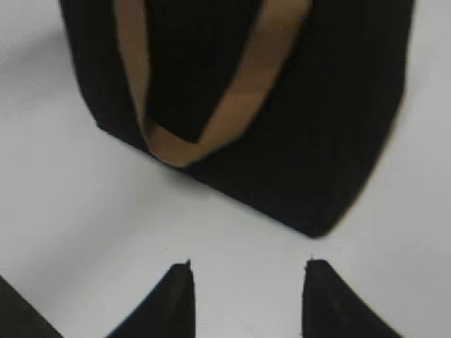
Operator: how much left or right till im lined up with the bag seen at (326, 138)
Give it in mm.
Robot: right: 55
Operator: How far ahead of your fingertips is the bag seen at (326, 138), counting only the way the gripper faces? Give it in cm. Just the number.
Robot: 19.6
